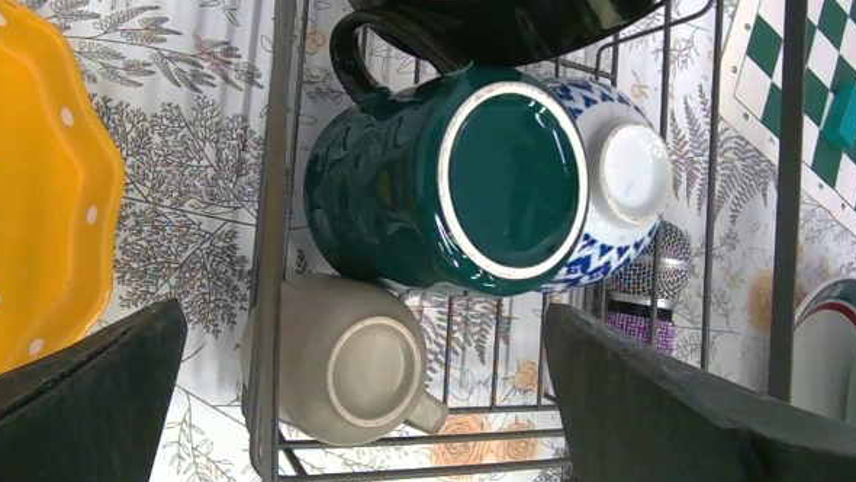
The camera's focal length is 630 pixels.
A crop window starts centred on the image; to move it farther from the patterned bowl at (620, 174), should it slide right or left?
left
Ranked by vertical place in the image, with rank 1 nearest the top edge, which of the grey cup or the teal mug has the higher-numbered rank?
the grey cup
